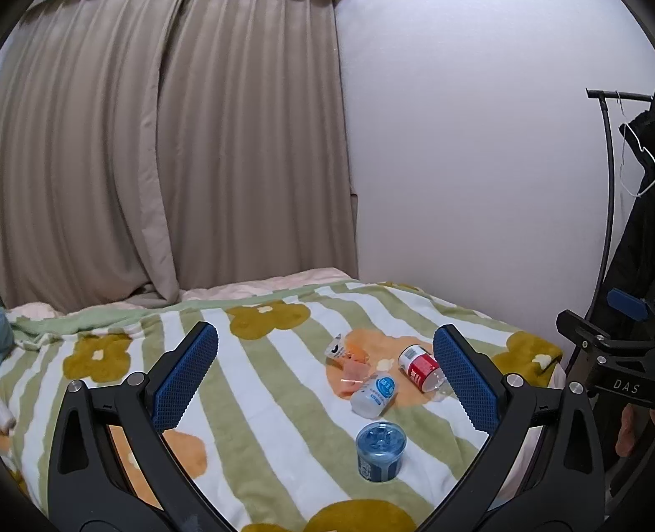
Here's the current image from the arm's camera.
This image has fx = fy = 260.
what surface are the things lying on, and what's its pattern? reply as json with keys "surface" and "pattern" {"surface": "bed", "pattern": "green and white stripes with flowers"}
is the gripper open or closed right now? it's wide open
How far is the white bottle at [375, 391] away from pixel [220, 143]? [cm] 112.2 centimetres
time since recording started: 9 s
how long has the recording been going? it's been going for 9 seconds.
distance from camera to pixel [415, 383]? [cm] 43.9 centimetres
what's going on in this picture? a black gripper with blue pads is reaching over a bed where a few bottles and a blue container are lying, with curtains and a plain wall behind.
